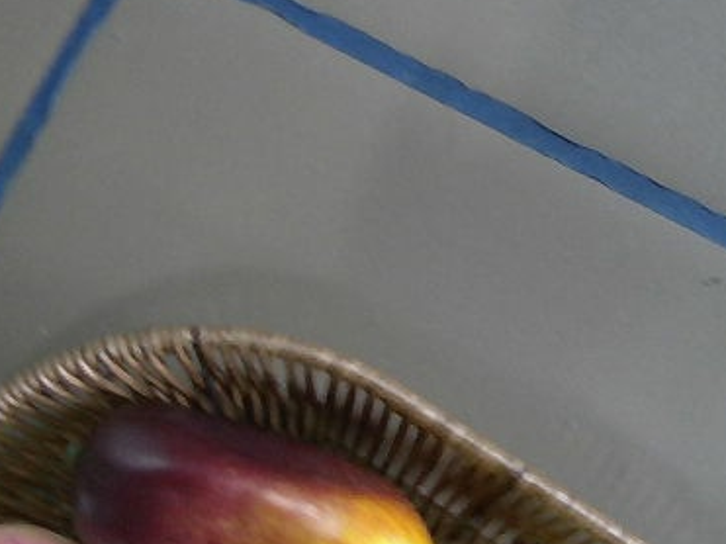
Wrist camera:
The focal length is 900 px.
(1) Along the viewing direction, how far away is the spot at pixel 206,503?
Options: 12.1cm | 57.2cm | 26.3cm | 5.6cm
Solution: 26.3cm
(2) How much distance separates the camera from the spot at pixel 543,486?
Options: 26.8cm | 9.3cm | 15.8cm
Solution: 26.8cm
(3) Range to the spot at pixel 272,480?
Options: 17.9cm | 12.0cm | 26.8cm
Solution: 26.8cm
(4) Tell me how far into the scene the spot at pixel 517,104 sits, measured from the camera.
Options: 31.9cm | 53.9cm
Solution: 31.9cm
